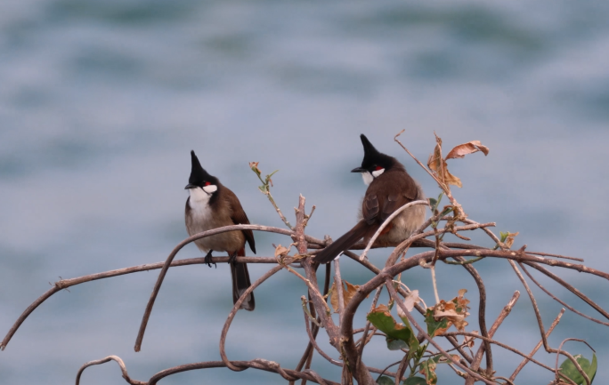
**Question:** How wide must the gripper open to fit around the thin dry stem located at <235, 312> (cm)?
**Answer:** about 0.7 centimeters

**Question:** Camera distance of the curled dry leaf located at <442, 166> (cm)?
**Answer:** about 107.2 centimeters

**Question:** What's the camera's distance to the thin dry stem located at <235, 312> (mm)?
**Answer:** about 1149 millimeters

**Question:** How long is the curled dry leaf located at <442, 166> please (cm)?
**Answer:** about 5.7 centimeters

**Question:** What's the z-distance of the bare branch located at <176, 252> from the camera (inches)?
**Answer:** about 46.3 inches

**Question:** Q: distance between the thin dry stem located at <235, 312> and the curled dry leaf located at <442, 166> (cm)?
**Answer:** about 28.0 centimeters

